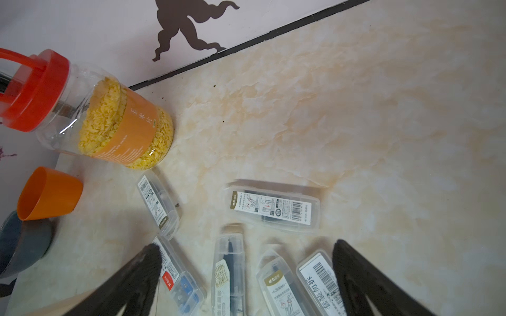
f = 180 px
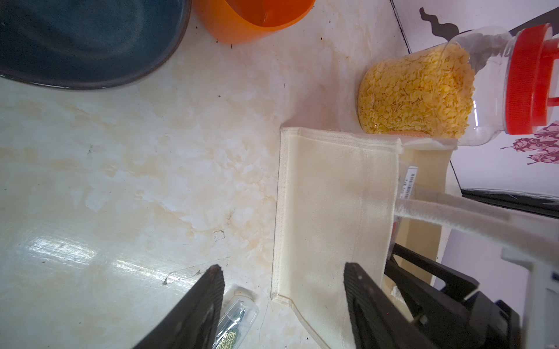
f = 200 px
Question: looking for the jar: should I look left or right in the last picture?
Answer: right

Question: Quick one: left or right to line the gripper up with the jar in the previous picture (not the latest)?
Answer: left

